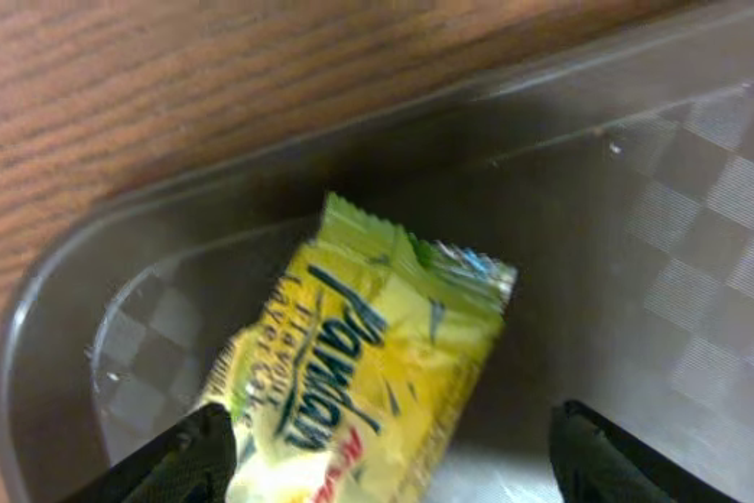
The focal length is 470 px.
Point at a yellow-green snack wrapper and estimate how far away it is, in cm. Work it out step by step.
Position in the image: (370, 369)
Endpoints: (239, 333), (453, 432)
Span in pixels = √((453 - 239)² + (432 - 333)²) = 236 px
Physical span ≈ 5.3 cm
Distance = focal length · physical span / span in pixels = 470 · 5.3 / 236 = 10.6 cm
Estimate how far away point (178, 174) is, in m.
0.12
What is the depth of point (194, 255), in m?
0.12
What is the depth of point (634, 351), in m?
0.10
